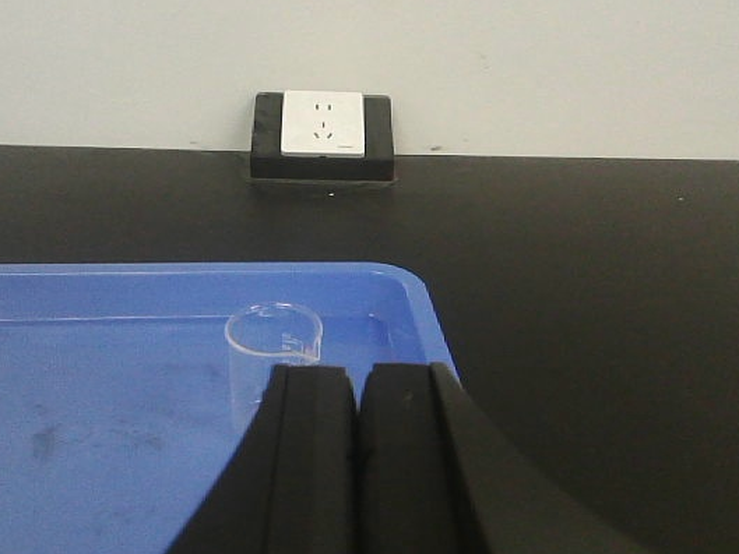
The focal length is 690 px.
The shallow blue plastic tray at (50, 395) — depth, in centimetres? 38.5
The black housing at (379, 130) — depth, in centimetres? 70.2
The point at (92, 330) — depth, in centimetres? 43.9
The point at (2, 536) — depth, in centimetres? 30.8
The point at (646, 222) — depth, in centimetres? 63.0
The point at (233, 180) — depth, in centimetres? 67.7
